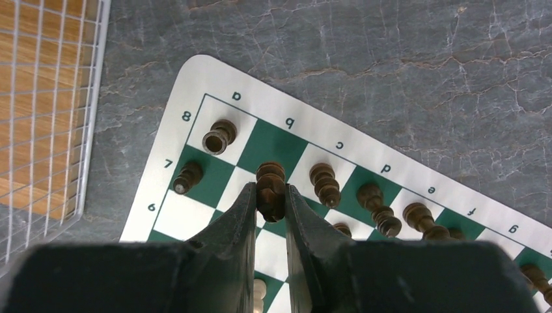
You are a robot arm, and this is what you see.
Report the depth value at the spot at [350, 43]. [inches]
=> 6.6 inches.
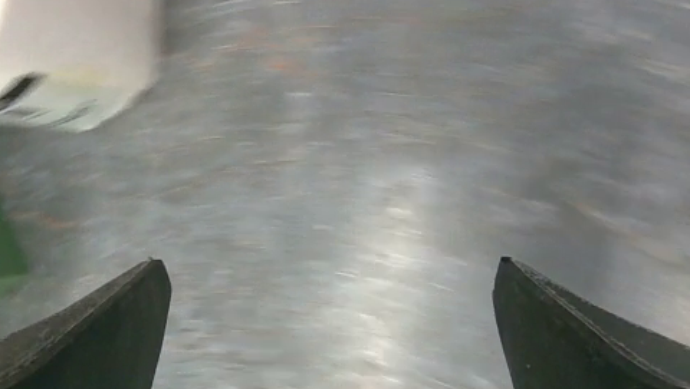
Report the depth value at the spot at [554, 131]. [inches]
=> 10.7 inches.
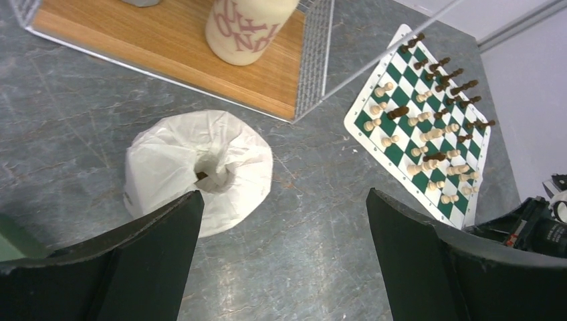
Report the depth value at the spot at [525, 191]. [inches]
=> 27.0 inches.
